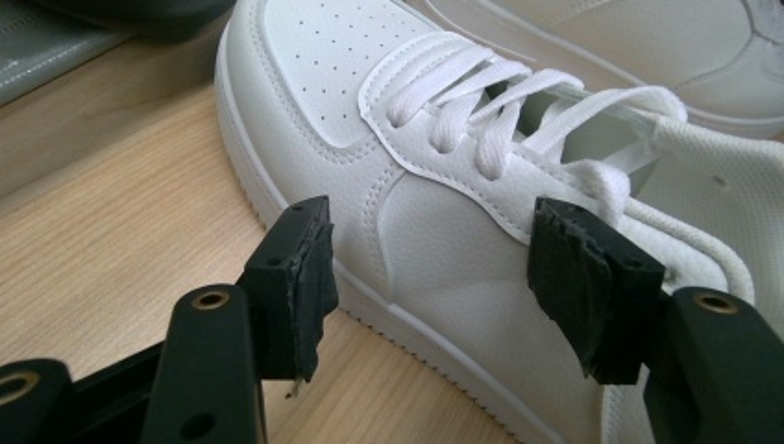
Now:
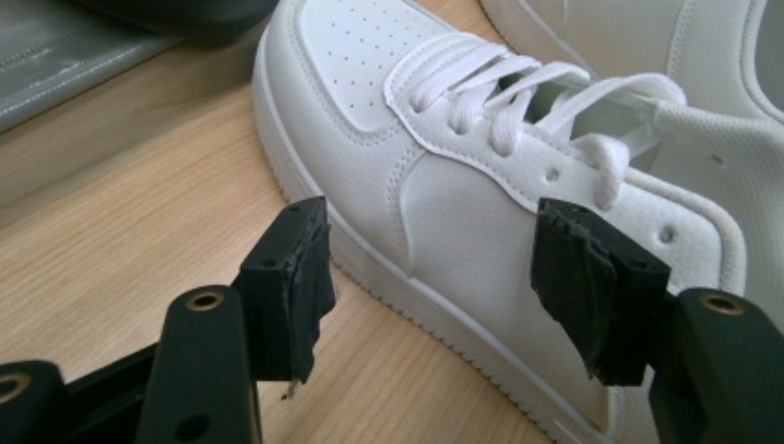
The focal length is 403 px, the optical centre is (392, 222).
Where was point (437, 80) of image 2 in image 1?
[417, 90]
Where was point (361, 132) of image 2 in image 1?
[333, 148]
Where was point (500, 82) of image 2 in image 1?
[486, 91]
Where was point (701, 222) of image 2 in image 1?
[708, 264]
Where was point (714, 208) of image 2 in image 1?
[721, 247]
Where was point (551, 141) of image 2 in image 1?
[543, 164]
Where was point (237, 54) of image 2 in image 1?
[198, 50]
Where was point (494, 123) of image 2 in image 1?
[480, 142]
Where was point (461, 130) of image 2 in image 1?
[444, 149]
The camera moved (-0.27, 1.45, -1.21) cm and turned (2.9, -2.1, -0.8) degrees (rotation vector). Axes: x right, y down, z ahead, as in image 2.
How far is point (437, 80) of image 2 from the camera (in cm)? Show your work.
Same point in image 1: (417, 90)
Lens distortion: small
Corrected for the turn = (417, 90) rotated by (-2.9, 2.1, 0.8) degrees = (433, 112)
Parallax in y = 112 - 80 = 32 px
Pixels from centre = 112 - 222 = -110 px
Depth = (focal length × move down - pixels from centre × move ahead) / parallax = (403 × 1.45 - (-110) × (-1.21)) / 32 = (584.35 - 133.1) / 32 = 451.25 / 32 = 14.1 cm
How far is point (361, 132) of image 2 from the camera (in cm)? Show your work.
Same point in image 1: (333, 148)
Lens distortion: small
Corrected for the turn = (333, 148) rotated by (-2.9, 2.1, 0.8) degrees = (349, 168)
Parallax in y = 168 - 132 = 36 px
Pixels from centre = 168 - 222 = -54 px
Depth = (focal length × move down - pixels from centre × move ahead) / parallax = (403 × 1.45 - (-54) × (-1.21)) / 36 = (584.35 - 65.34) / 36 = 519.01 / 36 = 14.4 cm
